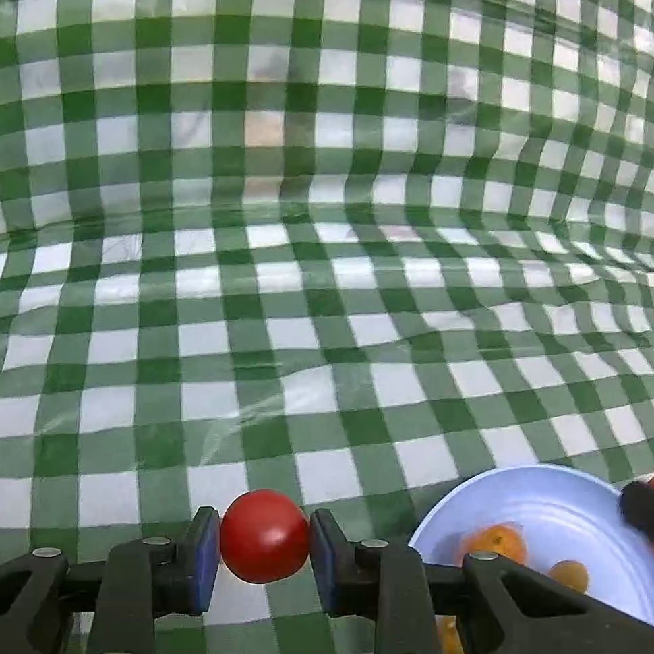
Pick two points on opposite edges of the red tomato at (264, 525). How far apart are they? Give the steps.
True size ≈ 2.9 cm
Endpoints: (264, 489), (264, 584)
Apparent size = 584 − 489 = 95 px
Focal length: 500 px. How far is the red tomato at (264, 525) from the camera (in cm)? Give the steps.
Depth = focal length × true size / apparent size = 500 × 2.9 / 95 = 15.3 cm
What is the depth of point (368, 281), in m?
0.391
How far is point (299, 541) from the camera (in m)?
0.144
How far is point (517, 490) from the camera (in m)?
0.262
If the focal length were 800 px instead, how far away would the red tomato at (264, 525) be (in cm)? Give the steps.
Depth = focal length × true size / apparent size = 800 × 2.9 / 95 = 24.4 cm
